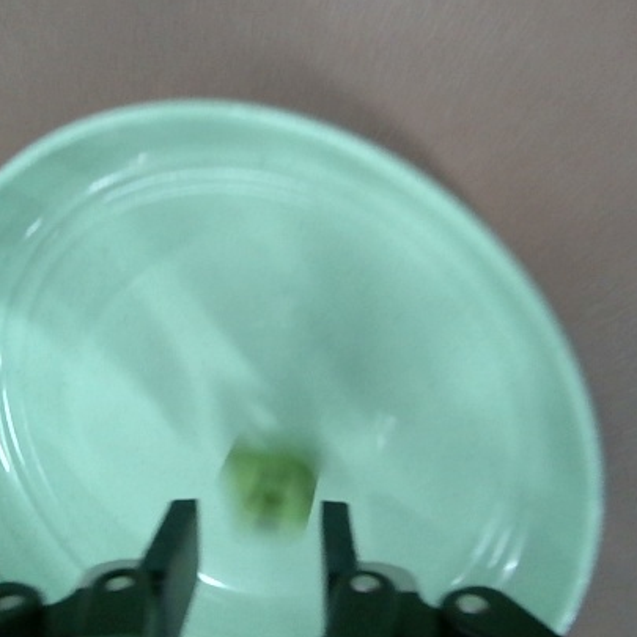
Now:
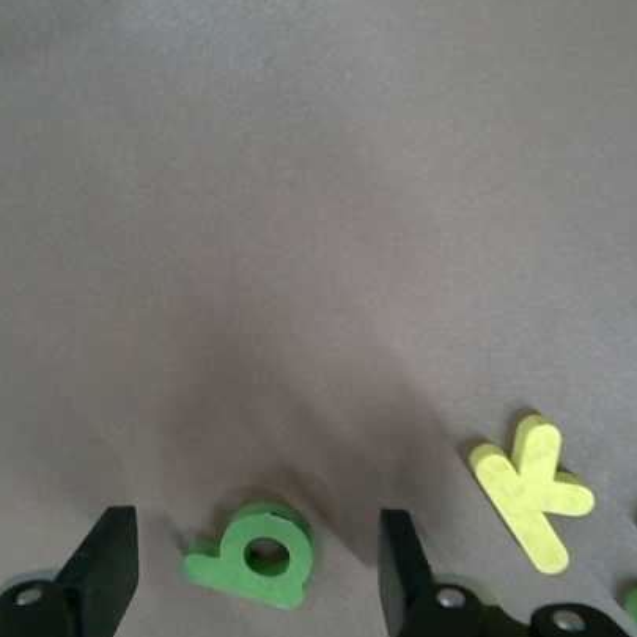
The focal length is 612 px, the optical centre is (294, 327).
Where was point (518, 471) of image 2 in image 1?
out of view
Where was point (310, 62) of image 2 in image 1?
out of view
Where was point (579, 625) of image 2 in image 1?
on the gripper
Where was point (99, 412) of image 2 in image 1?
out of view
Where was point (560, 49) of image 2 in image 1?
out of view
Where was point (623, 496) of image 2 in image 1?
out of view
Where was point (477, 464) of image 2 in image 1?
out of view
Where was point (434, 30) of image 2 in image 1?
out of view
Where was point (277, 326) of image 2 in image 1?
out of view
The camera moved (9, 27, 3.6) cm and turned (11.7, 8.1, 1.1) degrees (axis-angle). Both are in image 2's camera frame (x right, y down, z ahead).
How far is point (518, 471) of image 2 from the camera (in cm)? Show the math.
In image 1: out of view, so can't triangulate
Depth by eye ≈ 14.4 cm
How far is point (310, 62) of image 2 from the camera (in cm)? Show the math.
In image 1: out of view, so can't triangulate
Depth by eye ≈ 14.4 cm
